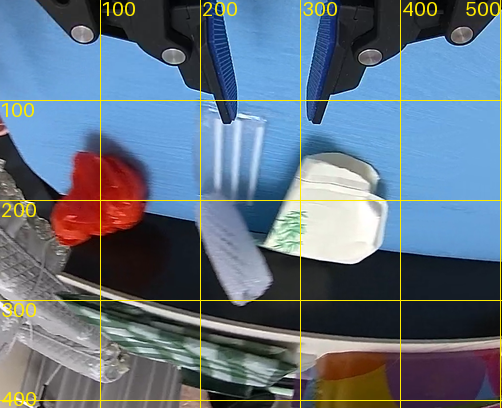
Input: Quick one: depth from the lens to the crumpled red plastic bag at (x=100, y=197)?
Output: Around 227mm.
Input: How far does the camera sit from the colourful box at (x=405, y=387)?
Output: I'd say 244mm.
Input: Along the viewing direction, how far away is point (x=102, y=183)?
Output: I'd say 230mm.
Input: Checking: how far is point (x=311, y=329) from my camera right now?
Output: Depth: 254mm.
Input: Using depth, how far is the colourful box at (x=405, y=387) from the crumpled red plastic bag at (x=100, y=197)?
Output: Roughly 337mm in a straight line.
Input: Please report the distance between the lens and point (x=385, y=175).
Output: I'd say 219mm.
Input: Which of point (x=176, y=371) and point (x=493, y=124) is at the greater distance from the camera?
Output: Point (x=176, y=371) is farther.
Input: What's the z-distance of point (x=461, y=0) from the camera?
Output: Its depth is about 47mm.
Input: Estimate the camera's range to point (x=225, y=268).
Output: Somewhere near 221mm.
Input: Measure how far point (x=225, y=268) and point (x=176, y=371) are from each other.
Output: My estimate is 2005mm.
